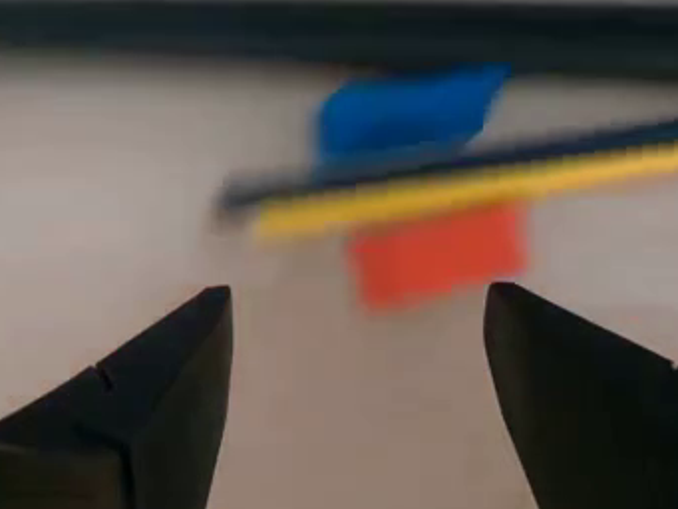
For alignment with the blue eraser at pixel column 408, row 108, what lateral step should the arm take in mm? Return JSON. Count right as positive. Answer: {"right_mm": 19}
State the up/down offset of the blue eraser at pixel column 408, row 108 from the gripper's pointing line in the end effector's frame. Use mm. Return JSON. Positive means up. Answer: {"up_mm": 18}
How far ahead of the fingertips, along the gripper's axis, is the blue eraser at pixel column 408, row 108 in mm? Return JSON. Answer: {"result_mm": 72}
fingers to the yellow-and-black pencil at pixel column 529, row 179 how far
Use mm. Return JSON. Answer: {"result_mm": 92}
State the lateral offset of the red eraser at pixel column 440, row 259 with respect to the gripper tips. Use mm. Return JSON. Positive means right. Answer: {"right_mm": 31}
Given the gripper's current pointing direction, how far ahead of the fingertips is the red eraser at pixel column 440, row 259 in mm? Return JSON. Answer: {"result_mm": 70}
